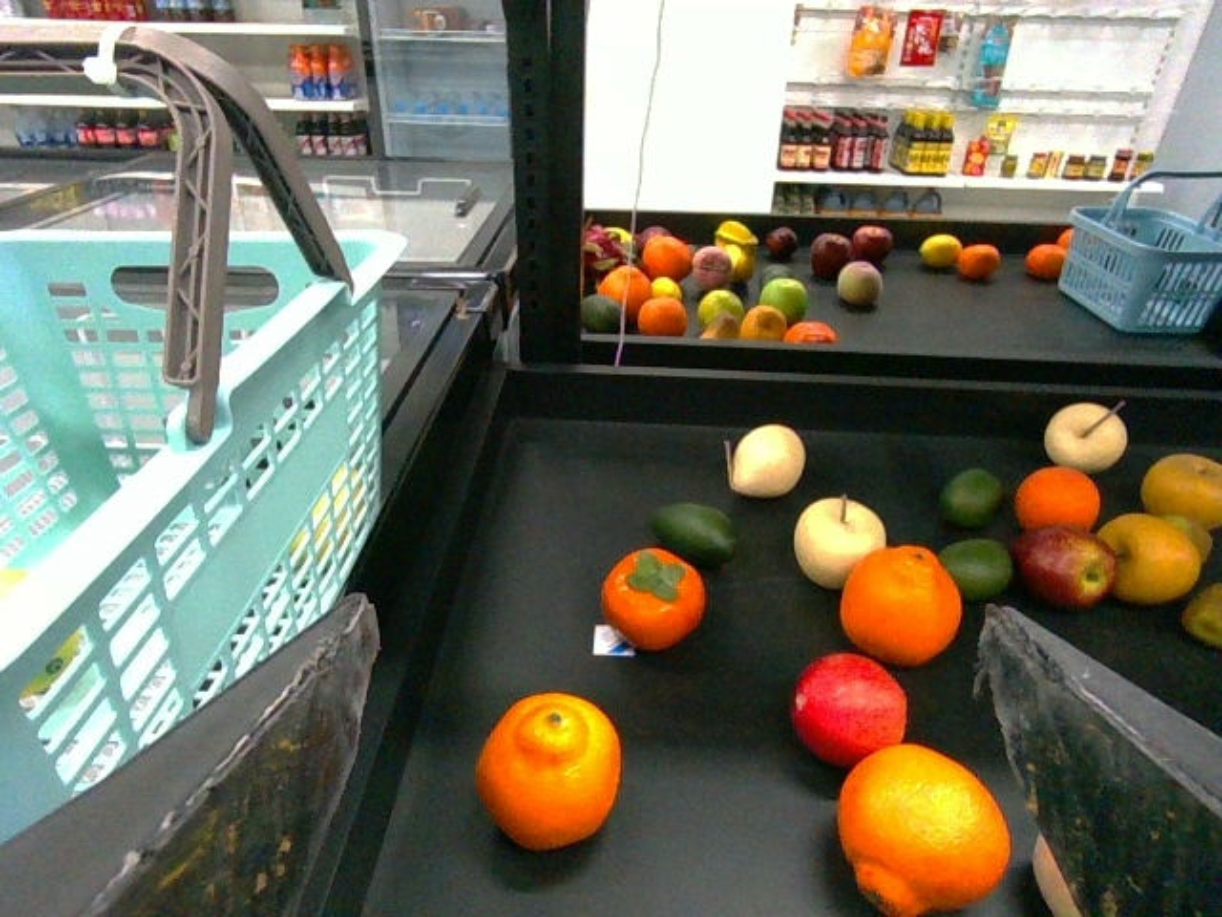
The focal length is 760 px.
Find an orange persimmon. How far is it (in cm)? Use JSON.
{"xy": [653, 598], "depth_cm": 62.4}
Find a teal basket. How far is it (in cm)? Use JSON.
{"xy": [191, 480], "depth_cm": 23.7}
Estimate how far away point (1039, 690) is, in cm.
8.8
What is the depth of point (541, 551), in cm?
75.5
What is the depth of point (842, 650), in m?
0.65
